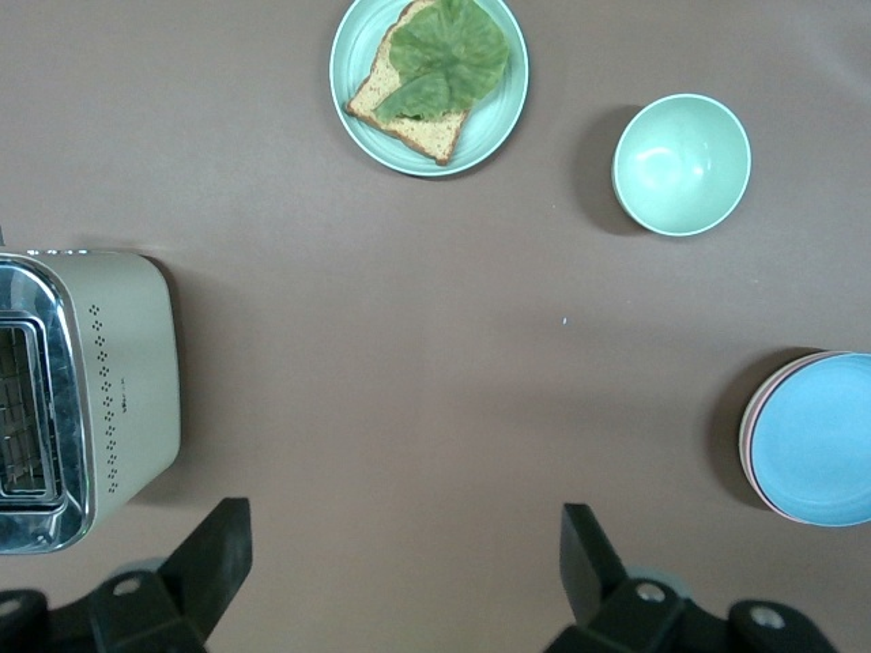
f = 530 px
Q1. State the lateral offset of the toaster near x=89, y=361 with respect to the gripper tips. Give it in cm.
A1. 27.8 to the left

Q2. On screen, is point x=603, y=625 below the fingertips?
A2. yes

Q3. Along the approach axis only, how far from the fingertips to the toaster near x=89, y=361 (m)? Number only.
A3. 0.266

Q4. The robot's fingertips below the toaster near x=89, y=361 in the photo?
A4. yes

